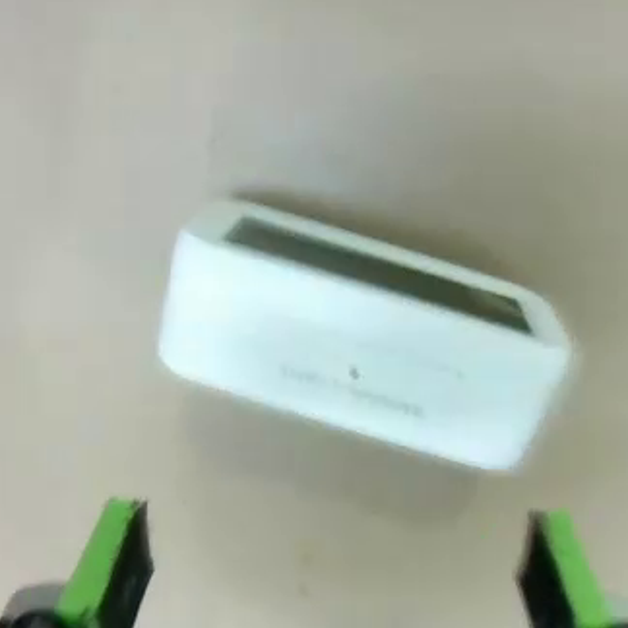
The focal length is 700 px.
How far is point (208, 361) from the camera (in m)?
0.23
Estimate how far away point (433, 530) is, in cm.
31.3
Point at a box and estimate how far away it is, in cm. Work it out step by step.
Position in the image: (363, 334)
Edge pixels: (169, 276), (556, 395)
Apparent size = sqrt((556 - 169)^2 + (395 - 276)^2) = 405 px
True size: about 13.2 cm
Distance from the camera = focal length * true size / apparent size = 700 * 13.2 / 405 = 22.8 cm
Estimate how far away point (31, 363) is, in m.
0.31
